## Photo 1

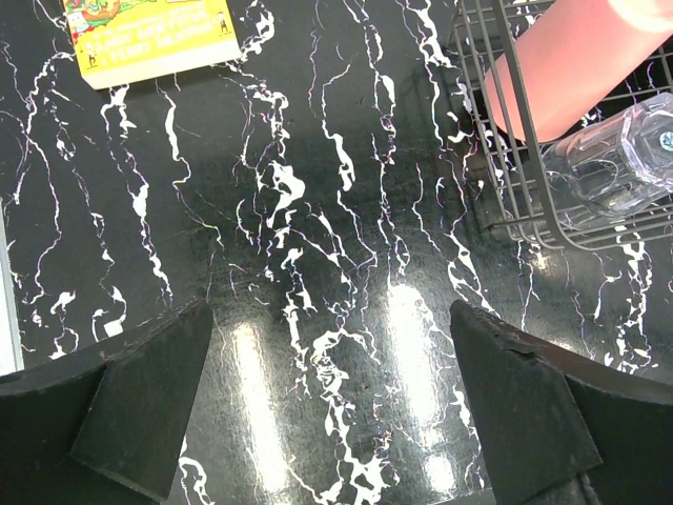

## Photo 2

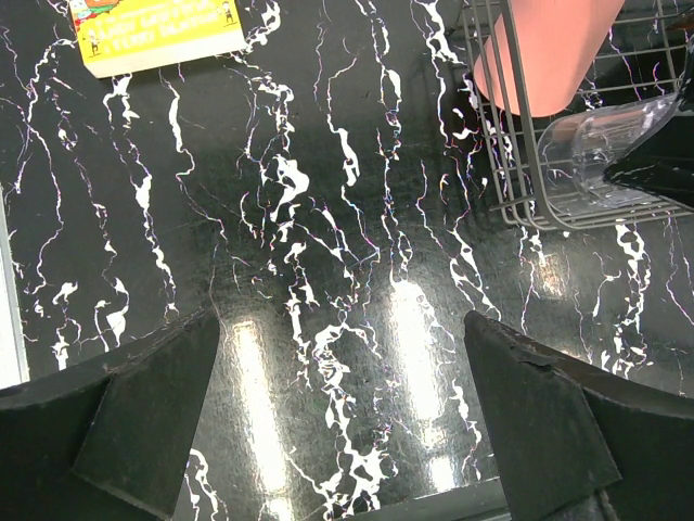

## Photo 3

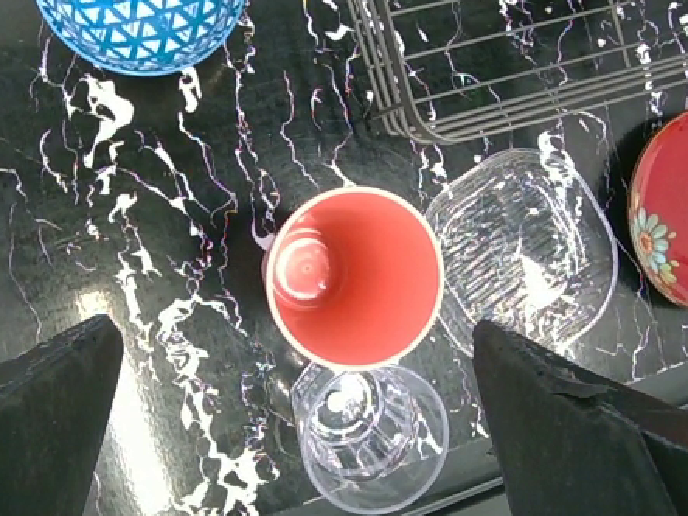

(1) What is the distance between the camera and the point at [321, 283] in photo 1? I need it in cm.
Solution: About 35.1cm from the camera.
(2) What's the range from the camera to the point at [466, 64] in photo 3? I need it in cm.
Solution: Estimated at 43.9cm.
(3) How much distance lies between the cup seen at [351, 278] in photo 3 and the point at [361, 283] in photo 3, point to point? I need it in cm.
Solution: That's roughly 1.9cm.
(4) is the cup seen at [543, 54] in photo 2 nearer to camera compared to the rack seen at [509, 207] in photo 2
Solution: Yes.
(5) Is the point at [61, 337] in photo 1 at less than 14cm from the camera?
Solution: No.
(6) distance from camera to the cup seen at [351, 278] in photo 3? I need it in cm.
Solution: Its depth is about 40.2cm.
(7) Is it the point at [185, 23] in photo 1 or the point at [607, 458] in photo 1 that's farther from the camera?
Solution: The point at [185, 23] in photo 1 is deeper.
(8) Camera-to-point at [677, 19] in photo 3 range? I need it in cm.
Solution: 48.3cm from the camera.
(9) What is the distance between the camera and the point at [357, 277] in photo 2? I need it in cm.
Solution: It's 36.7cm away.
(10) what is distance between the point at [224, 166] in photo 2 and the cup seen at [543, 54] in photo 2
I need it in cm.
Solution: Best guess: 26.4cm.
